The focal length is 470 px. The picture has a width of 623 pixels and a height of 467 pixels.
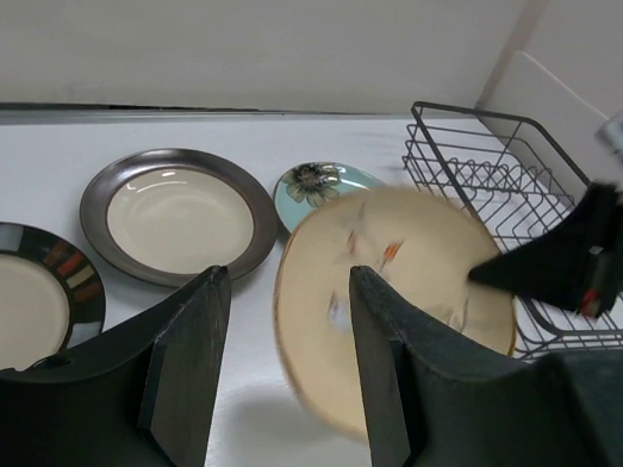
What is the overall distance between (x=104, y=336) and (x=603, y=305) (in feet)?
1.142

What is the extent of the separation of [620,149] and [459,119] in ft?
2.184

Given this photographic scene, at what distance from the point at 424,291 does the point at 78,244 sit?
36.4cm

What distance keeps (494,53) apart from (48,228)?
0.867 meters

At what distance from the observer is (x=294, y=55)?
749 mm

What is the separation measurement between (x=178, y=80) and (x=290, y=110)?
0.210 metres

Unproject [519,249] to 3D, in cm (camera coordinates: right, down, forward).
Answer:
(16.6, 1.3, 37.2)

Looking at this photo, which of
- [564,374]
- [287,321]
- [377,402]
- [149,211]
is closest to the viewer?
[564,374]

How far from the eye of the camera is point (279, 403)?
0.441 metres

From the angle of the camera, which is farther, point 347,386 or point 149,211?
point 149,211

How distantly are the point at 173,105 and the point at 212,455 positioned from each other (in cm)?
53.1

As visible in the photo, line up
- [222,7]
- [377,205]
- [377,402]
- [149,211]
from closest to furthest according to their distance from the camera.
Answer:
1. [377,402]
2. [377,205]
3. [149,211]
4. [222,7]

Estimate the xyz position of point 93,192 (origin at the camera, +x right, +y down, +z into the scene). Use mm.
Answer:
(-246, -47, 521)

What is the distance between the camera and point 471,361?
0.239 ft

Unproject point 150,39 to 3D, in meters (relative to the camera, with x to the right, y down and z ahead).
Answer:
(-0.224, -0.270, 0.637)

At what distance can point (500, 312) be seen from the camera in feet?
1.245

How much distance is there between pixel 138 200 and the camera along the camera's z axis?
551 millimetres

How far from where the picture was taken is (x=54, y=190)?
53.9 centimetres

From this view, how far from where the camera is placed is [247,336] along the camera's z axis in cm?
48.2

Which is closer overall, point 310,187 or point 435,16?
point 310,187

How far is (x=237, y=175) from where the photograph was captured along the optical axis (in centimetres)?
61.2

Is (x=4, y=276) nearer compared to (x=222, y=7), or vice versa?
(x=4, y=276)

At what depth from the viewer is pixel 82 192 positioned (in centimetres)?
54.9
